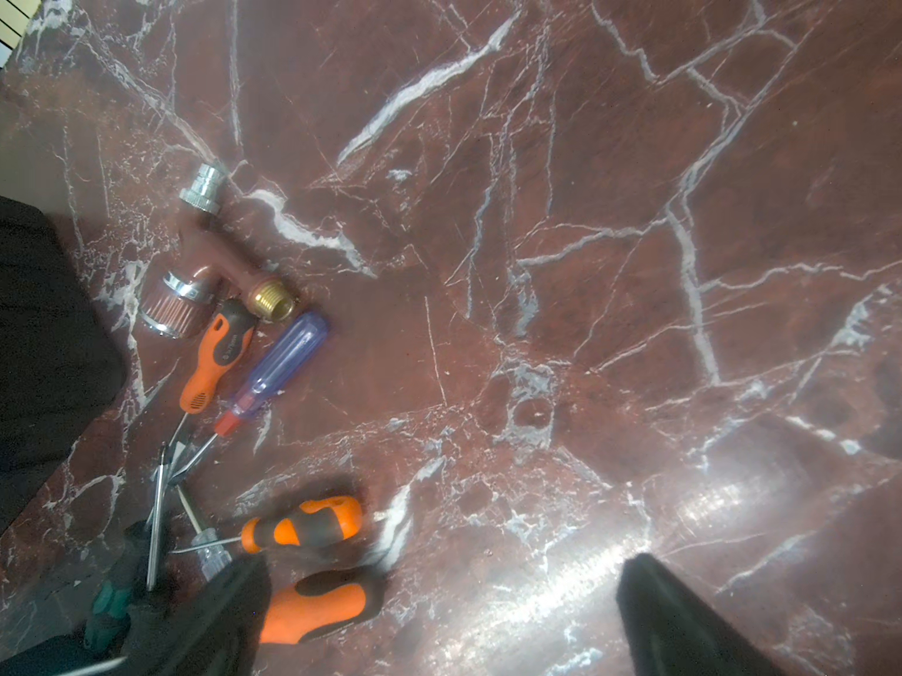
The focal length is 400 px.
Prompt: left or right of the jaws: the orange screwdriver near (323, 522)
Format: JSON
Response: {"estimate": "left"}

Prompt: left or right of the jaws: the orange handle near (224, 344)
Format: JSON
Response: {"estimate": "left"}

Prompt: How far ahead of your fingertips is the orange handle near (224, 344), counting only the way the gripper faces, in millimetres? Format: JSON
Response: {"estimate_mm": 164}

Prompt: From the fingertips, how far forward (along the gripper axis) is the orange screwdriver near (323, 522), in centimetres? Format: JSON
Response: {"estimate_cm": 10.1}

